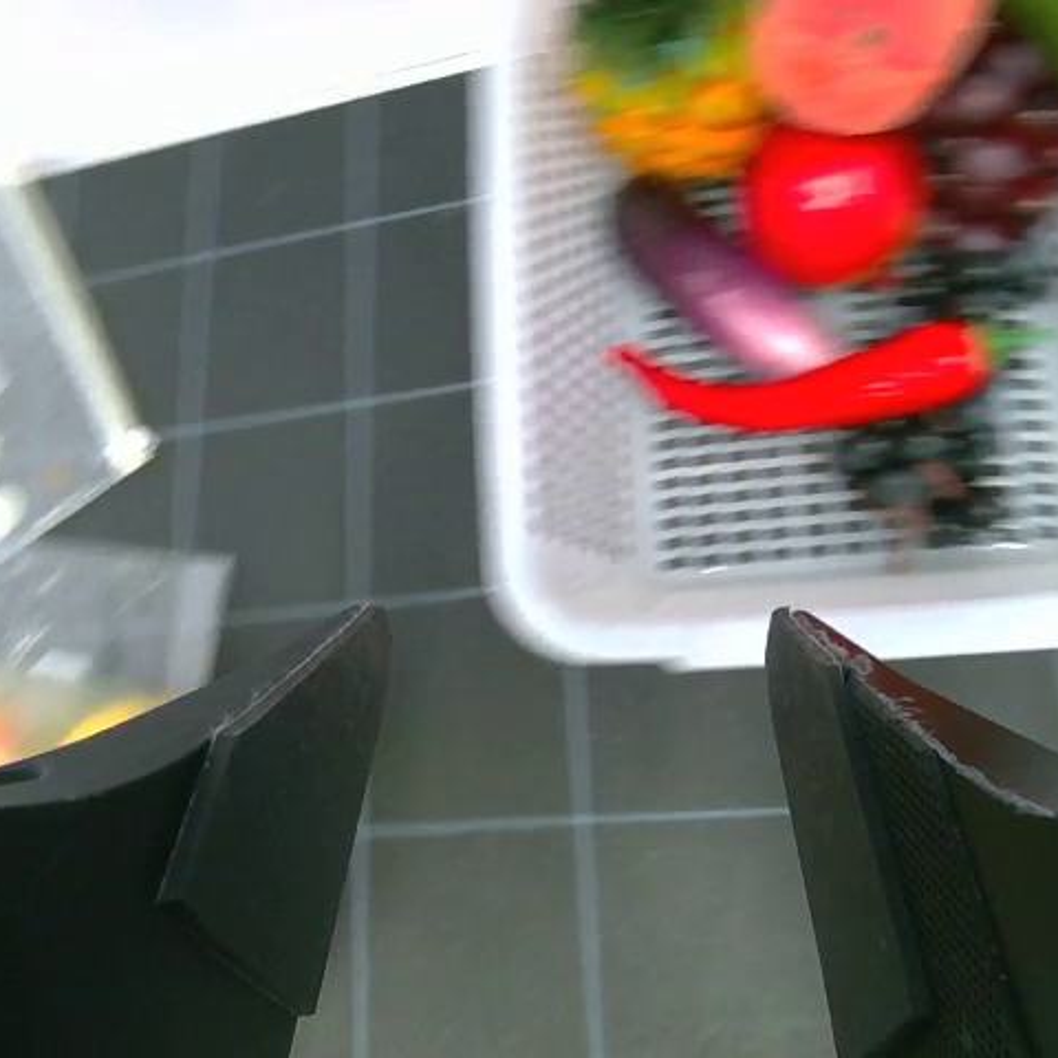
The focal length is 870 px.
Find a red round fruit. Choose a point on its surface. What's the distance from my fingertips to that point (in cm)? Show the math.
Where the fingertips would meet: at (573, 632), depth ~ 14.9 cm
Red round fruit: at (834, 203), depth ~ 34.1 cm
Forward = object depth - fingertip depth = 34.1 - 14.9 = 19.2 cm
Right of the fingertips ~ 10.0 cm
Down from the fingertips ~ -14.6 cm
Straight-line distance = sqrt(forward**2 + right**2 + down**2) = sqrt(19.2**2 + 10.0**2 + (-14.6)**2) = 26.1 cm
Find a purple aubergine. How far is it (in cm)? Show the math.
Pixel: (741, 307)
Edge pixels: (688, 321), (747, 254)
Size in pixels = sqrt((747 - 688)**2 + (321 - 254)**2) = 89 px
Real size ~ 3.7 cm
Distance = focal length * real size / size in pixels = 870 * 3.7 / 89 = 36.2 cm
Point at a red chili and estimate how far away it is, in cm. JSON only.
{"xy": [931, 364], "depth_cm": 31.7}
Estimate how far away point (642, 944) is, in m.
0.366
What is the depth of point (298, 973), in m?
0.108
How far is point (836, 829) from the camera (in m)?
0.110
